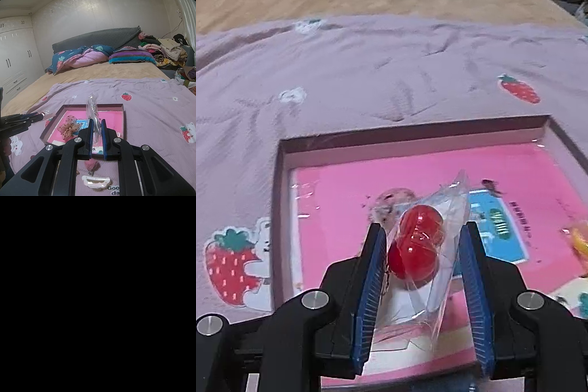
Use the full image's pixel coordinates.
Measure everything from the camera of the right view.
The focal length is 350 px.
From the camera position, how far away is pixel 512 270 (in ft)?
0.31

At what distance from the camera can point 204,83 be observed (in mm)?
421

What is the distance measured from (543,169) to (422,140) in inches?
5.48

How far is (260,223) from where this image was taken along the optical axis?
0.30 m

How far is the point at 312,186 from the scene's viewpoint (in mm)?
332

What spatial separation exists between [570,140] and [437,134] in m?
0.15

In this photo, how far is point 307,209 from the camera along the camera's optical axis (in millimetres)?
315

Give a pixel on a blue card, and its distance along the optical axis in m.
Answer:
[504,229], 0.306 m

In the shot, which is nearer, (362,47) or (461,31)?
(362,47)

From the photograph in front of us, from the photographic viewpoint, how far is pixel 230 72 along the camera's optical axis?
439 millimetres

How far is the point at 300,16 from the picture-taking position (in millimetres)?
611

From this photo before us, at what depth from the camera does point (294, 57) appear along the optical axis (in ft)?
1.54

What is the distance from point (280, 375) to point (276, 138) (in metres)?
0.34

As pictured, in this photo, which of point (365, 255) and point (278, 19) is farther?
point (278, 19)

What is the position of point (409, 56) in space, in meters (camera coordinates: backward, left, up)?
(-0.498, -0.026, 0.210)

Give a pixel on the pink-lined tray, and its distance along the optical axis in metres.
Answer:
(285, 221), 0.295 metres

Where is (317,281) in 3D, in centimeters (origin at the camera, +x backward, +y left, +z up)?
(-26.8, 5.9, -6.9)

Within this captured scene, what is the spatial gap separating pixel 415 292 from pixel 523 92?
16.38 inches

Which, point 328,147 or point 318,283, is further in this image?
point 328,147
